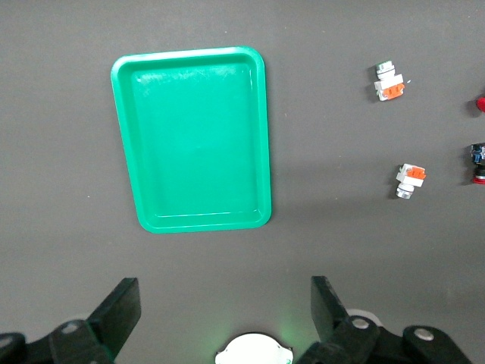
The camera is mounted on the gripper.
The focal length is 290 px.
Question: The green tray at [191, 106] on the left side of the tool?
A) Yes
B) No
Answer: A

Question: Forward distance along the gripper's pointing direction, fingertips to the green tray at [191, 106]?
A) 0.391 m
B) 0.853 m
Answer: A

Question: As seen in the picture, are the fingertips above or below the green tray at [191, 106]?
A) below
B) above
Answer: A

